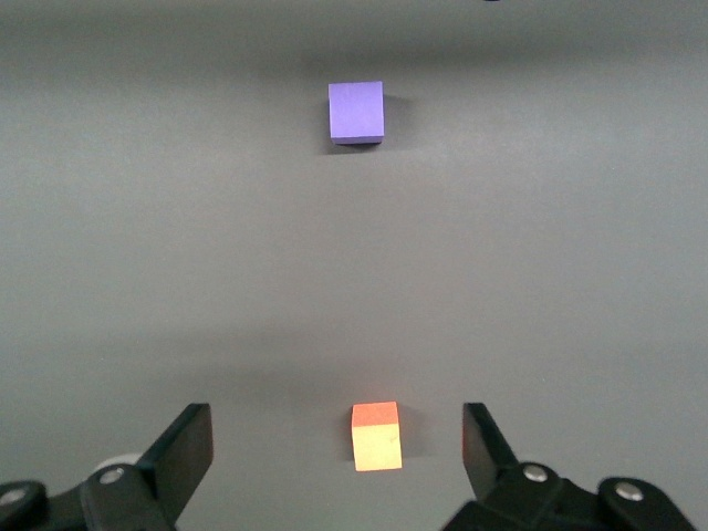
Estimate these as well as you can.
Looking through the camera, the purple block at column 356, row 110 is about 488 mm away.
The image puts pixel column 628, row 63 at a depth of 520 mm.
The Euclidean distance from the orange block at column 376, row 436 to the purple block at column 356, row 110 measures 396 mm.
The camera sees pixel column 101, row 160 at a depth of 557 mm.
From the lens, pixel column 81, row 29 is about 533 mm away.
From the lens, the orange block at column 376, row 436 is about 537 mm away.
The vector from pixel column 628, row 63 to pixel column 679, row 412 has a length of 468 mm.
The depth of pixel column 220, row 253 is 570 mm.
